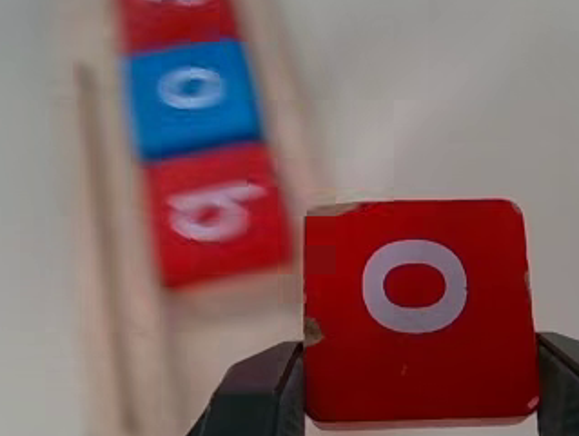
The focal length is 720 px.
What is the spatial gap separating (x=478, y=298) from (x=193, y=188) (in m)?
0.084

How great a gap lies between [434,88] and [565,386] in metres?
0.120

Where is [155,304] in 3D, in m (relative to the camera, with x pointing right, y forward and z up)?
(-0.029, 0.162, -0.019)

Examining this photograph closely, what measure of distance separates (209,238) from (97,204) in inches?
1.37

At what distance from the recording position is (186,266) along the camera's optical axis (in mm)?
157

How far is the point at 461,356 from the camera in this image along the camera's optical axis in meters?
0.093

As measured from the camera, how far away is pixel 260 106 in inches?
6.95

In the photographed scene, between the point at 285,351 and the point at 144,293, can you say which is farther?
the point at 144,293

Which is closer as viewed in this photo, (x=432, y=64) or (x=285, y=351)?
(x=285, y=351)

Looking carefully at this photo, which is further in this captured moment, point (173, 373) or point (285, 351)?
point (173, 373)

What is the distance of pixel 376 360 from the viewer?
95 mm

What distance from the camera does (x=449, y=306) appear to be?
97 mm

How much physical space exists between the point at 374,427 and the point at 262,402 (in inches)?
1.08

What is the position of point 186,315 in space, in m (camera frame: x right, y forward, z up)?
(-0.022, 0.159, -0.021)

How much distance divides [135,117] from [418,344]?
0.103 meters

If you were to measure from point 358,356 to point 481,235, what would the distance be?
25 mm

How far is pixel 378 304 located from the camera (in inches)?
3.88

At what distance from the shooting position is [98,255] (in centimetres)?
17.1

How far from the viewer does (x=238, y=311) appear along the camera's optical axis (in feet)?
0.515

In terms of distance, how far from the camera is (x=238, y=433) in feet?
0.232

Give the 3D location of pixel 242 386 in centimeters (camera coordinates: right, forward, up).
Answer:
(-0.5, 8.0, -1.9)
